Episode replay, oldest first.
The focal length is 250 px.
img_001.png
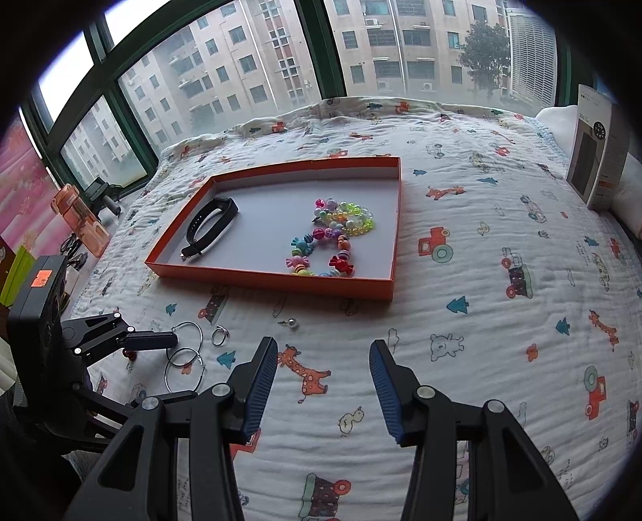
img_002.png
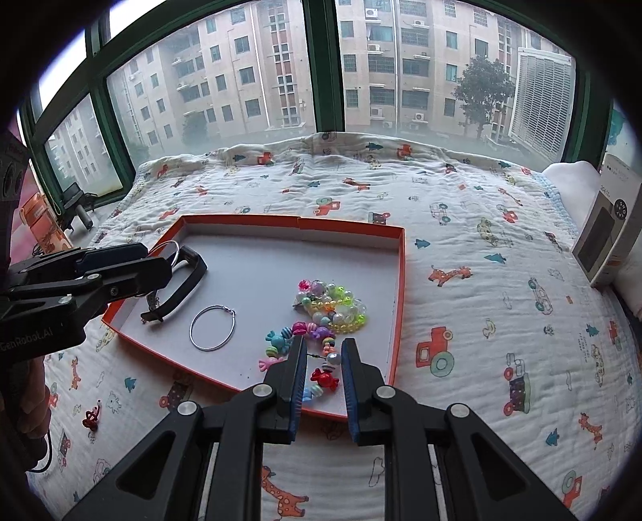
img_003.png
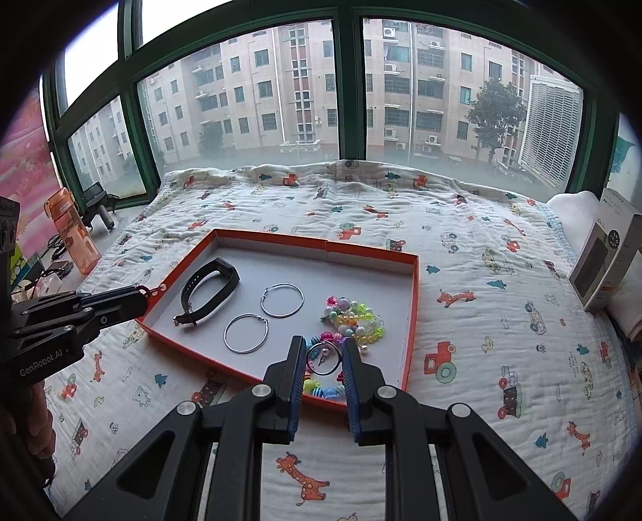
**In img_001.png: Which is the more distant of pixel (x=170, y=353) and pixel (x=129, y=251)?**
Pixel (x=129, y=251).

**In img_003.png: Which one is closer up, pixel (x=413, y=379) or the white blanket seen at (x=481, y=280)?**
Pixel (x=413, y=379).

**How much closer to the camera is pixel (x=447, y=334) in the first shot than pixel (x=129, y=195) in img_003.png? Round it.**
0.51 m.

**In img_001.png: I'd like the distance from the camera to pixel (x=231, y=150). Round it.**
0.48 m.

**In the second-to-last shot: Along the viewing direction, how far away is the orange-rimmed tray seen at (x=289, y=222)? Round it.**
0.28 m.

